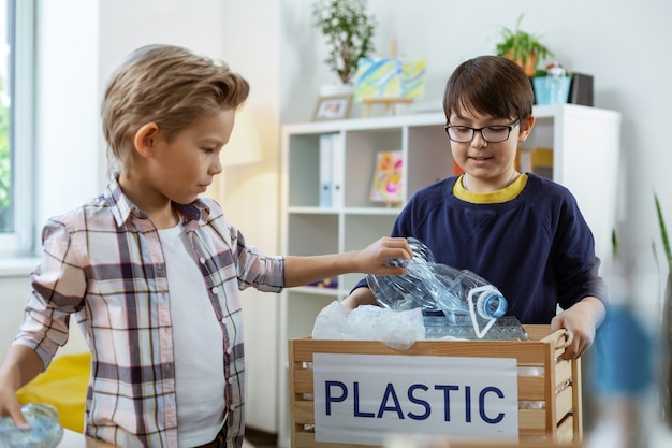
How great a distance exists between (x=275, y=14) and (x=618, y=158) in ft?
5.59

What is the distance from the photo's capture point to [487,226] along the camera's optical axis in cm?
144

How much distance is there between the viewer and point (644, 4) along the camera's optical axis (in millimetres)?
2893

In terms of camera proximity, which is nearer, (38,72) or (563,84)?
(563,84)

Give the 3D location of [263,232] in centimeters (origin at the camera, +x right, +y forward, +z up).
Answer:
(-34, 377, -4)

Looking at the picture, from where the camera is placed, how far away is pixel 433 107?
3.19m

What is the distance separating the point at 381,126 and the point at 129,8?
1.23 metres

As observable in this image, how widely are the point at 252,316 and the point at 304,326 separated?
0.28 meters

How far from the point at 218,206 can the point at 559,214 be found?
1.96 ft

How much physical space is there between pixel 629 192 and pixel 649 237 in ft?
0.59

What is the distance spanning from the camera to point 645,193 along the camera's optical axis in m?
2.88

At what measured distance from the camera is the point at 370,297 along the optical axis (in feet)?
5.01

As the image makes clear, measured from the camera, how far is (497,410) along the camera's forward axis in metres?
1.14

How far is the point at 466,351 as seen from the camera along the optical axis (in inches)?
45.2

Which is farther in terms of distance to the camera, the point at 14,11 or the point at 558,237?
the point at 14,11

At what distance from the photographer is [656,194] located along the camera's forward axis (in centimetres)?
285

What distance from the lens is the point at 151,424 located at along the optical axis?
1119mm

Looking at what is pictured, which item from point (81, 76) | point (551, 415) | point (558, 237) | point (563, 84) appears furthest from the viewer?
point (81, 76)

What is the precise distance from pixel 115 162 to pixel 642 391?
0.96 meters

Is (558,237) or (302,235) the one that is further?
(302,235)

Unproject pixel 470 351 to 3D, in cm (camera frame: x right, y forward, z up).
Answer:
(19, 115, -18)

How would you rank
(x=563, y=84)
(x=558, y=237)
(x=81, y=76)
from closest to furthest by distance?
1. (x=558, y=237)
2. (x=563, y=84)
3. (x=81, y=76)

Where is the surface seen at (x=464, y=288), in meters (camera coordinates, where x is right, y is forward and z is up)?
(0.22, 1.36, -0.11)
